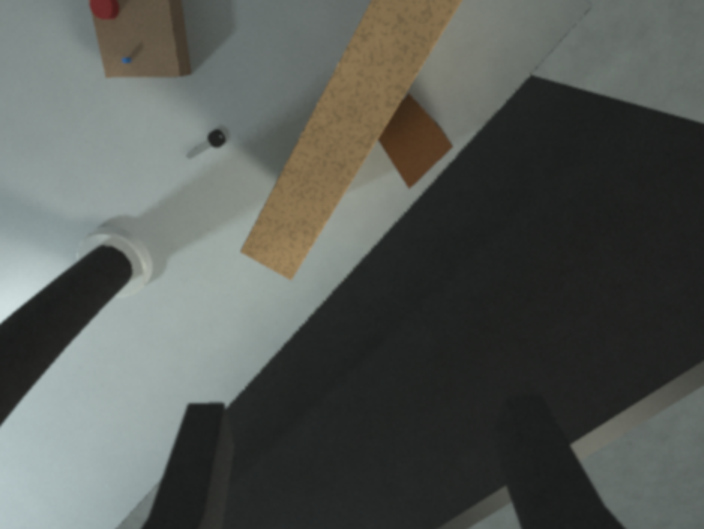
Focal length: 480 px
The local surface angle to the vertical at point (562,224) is 0 deg.
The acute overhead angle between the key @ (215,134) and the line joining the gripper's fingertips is 27 deg.
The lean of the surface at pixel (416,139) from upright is 27 deg.
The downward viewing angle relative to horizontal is 65 deg.
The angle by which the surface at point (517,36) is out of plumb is 90 deg.
